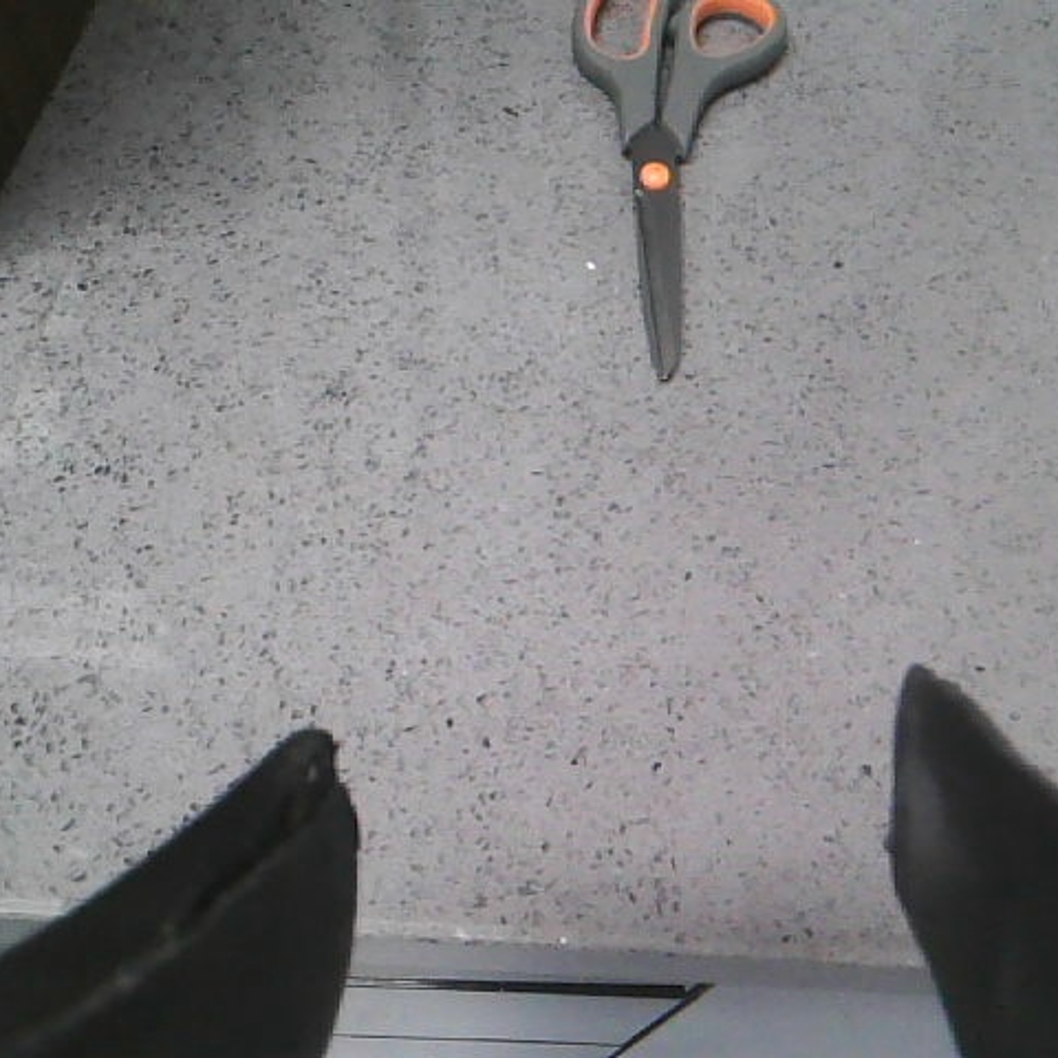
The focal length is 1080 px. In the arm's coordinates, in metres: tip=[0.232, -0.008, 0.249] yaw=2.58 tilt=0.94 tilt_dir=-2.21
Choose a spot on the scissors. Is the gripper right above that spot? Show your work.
Scissors: at (662, 87)
Going straight down, the gripper lands at: (571, 1014)
Offset right in the picture ≈ 0.029 m
Offset up in the picture ≈ 0.304 m
Picture right, in the arm's axes = (cos(yaw), sin(yaw)) = (cos(2.58), sin(2.58)) = (-0.846, 0.533)
Picture up, in the arm's axes = (-sin(yaw), cos(yaw)) = (-0.533, -0.846)
Move = offset right × picture right + offset up × picture up = 0.029 × (-0.846, 0.533) + 0.304 × (-0.533, -0.846) = (-0.187, -0.242) m
Goal = tip + move = (0.232, -0.008) + (-0.187, -0.242) = (0.045, -0.250) m
Length of the move = √((-0.187)² + (-0.242)²) = 0.306 m
Lined up (within 0.02 m)? 0.306 ≥ 0.02, so no
